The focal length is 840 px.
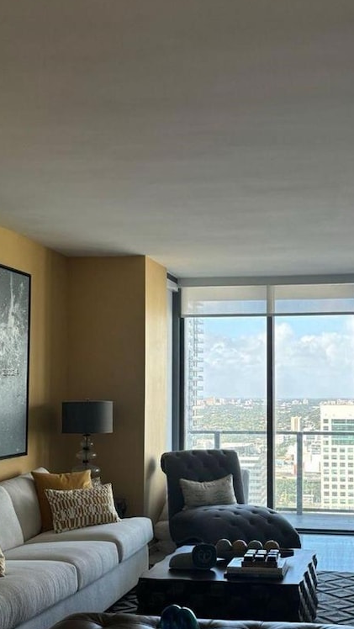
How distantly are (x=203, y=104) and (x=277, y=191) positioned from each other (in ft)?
5.09

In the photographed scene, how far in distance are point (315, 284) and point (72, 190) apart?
397 cm

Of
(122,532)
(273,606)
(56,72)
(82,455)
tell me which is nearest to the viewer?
(56,72)

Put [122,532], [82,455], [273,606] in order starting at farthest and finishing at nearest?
[82,455]
[122,532]
[273,606]

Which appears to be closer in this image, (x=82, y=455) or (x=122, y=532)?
(x=122, y=532)

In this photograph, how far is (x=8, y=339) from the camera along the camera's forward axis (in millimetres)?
6142

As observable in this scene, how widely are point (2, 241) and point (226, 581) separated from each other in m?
3.01

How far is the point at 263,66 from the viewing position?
3114 mm

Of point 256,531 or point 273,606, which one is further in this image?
point 256,531

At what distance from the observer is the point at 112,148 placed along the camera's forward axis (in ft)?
13.6

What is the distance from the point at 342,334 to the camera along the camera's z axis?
842 cm

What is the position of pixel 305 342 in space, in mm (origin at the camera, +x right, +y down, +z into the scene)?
(1301, 287, 8501)

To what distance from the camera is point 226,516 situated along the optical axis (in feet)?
22.0

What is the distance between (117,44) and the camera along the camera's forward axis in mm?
2929

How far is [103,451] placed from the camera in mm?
7359

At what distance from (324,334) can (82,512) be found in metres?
3.63

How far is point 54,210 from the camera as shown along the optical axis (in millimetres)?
5552

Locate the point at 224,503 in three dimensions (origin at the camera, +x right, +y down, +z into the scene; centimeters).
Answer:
(41, 165, 724)

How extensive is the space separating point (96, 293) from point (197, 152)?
346 centimetres

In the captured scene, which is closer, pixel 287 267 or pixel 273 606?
pixel 273 606

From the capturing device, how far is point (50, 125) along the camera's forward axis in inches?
150

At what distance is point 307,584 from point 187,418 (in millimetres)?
4199

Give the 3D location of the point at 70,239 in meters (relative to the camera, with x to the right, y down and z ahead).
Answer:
(-0.84, -0.59, 6.65)
